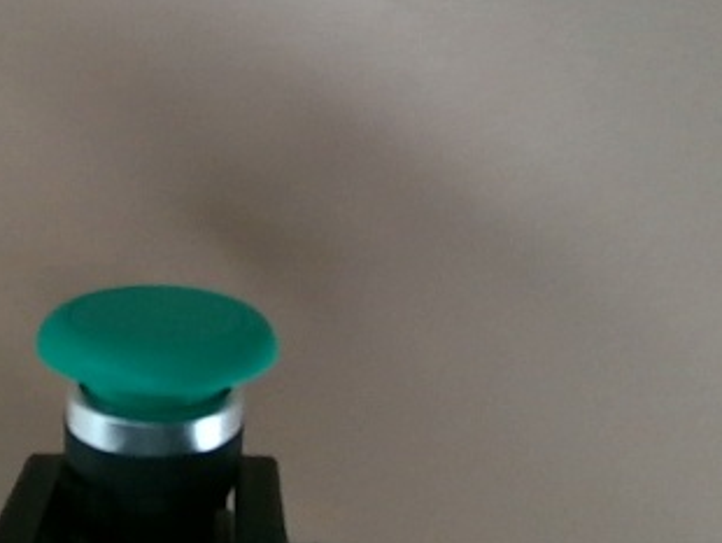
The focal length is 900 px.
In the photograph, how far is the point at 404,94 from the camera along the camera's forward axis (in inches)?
13.59

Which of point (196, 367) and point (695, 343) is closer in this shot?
point (196, 367)

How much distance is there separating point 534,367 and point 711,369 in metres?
0.068

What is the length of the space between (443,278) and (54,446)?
17.7 cm

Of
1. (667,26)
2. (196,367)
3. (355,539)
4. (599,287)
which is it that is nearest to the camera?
(196,367)

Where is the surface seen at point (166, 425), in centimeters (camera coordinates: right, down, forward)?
(-3.1, 2.4, 14.3)

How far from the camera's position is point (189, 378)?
145 mm

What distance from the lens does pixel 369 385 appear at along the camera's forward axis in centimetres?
37.5

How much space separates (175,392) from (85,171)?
0.736ft

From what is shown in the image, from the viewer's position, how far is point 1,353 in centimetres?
36.4

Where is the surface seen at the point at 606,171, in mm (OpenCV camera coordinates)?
(91, -39, 357)

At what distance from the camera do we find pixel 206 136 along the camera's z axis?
345 mm

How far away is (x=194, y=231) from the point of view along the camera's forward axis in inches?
13.97

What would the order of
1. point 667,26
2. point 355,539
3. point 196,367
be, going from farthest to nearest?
point 355,539, point 667,26, point 196,367

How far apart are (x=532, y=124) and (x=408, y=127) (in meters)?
0.046

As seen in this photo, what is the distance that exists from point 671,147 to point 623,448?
0.121m

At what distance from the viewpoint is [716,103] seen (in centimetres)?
35.3

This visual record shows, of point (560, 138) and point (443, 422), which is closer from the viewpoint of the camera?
point (560, 138)

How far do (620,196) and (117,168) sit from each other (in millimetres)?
194

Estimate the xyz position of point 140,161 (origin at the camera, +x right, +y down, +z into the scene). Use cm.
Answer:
(-8.7, -4.3, 34.6)

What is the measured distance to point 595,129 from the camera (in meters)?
0.353

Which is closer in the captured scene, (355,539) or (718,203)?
(718,203)

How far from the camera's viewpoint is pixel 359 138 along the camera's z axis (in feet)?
1.144
